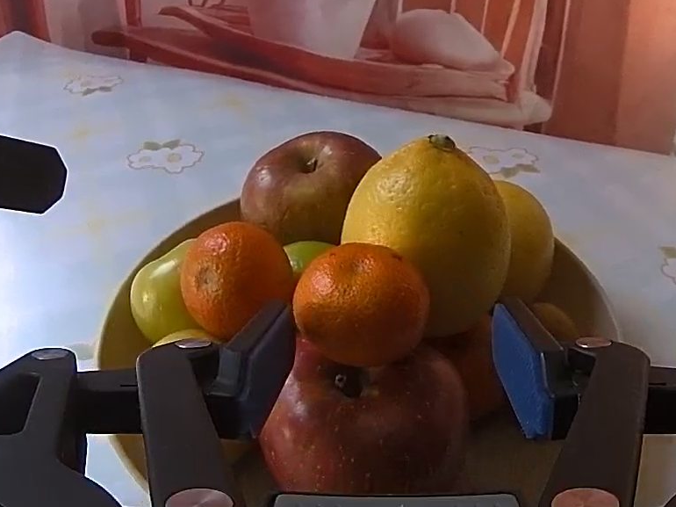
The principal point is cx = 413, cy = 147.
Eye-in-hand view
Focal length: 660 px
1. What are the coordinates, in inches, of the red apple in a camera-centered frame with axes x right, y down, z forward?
(-0.3, 2.7, 6.3)
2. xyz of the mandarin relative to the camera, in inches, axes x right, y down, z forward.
(-0.3, 1.5, 6.4)
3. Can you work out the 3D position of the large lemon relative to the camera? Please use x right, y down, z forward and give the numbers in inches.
(0.4, 0.8, 7.3)
